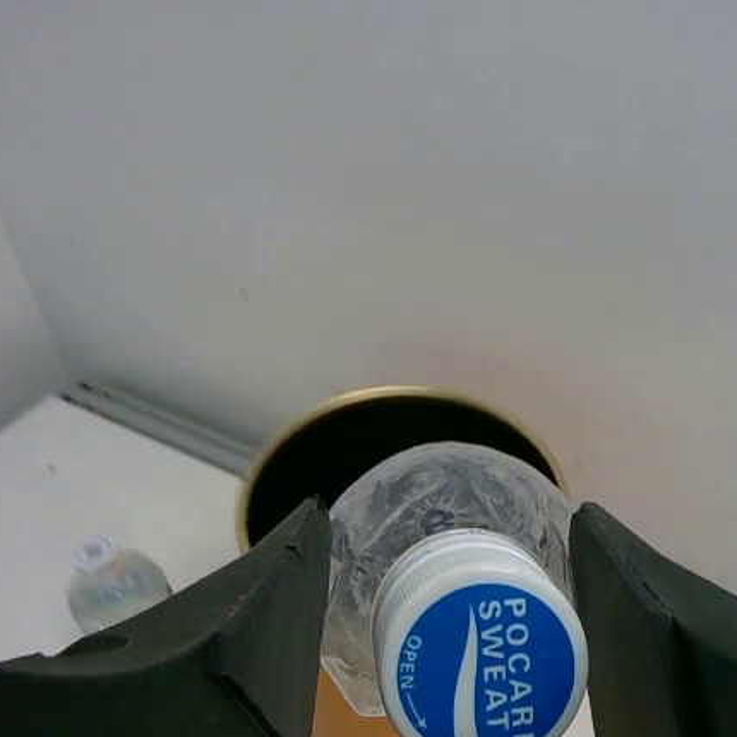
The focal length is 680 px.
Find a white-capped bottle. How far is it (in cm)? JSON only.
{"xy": [451, 638], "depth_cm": 10.7}
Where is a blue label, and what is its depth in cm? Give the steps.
Location: (485, 664)
Edge pixels: (416, 730), (555, 614)
Apparent size = sqrt((555 - 416)^2 + (730 - 614)^2) = 181 px
Physical size: about 2.9 cm
Depth = focal length * physical size / apparent size = 680 * 2.9 / 181 = 10.9 cm
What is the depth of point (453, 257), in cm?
58.2
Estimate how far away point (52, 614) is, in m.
0.65
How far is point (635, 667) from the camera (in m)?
0.10
